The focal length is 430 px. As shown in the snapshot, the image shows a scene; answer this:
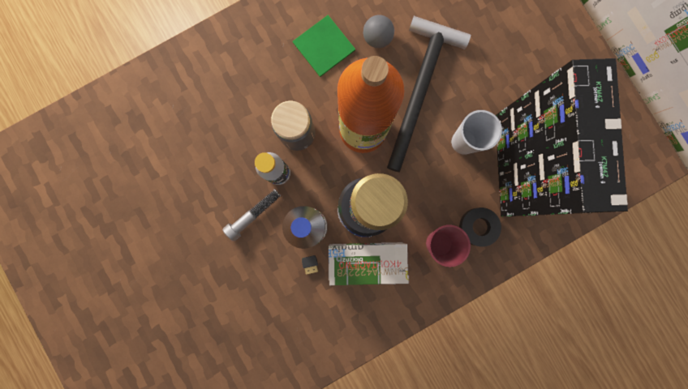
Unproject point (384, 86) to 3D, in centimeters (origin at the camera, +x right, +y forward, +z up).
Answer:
(4.9, 51.0, 12.9)

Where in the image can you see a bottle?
[272, 168]

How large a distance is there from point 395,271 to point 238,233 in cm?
28.7

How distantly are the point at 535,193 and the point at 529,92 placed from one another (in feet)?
0.500

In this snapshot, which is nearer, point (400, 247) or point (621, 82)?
point (400, 247)

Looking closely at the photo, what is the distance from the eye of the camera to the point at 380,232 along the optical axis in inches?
20.78

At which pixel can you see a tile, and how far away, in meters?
(324, 45), 0.797 meters

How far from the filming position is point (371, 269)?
0.703 meters

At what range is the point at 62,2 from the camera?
1.601 m

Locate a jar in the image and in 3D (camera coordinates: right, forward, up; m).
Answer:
(293, 126), at (-0.081, 0.685, 0.110)

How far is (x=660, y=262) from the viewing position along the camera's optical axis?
1.531 meters

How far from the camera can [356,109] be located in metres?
0.543

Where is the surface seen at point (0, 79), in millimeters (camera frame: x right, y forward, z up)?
(-1271, 1581, 425)

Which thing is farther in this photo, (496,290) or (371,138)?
(496,290)

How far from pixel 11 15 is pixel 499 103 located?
1.799m

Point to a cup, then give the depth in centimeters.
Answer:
(449, 245), 77.4 centimeters

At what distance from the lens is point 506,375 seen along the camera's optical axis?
4.935ft

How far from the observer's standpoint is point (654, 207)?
1.544 meters

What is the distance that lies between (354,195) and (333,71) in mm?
467

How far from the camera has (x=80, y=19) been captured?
5.236 ft

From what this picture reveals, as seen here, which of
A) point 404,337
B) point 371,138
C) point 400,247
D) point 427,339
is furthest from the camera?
point 427,339
